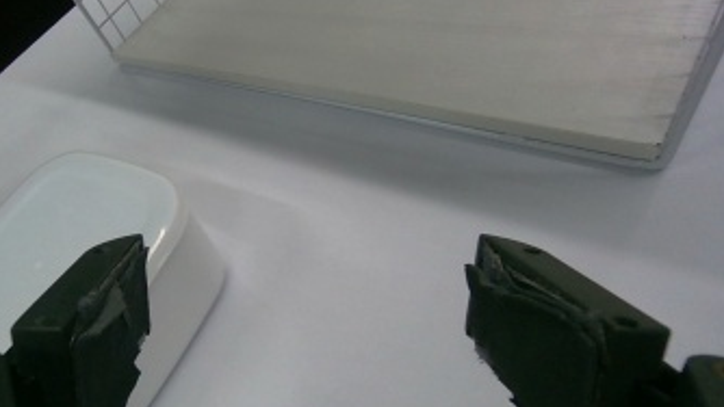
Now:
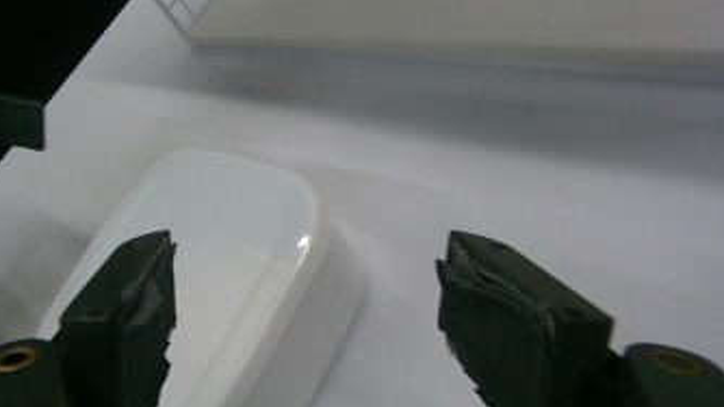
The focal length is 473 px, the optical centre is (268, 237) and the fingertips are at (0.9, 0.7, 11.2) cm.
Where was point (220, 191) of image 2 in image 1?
[105, 190]
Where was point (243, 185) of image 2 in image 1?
[126, 185]
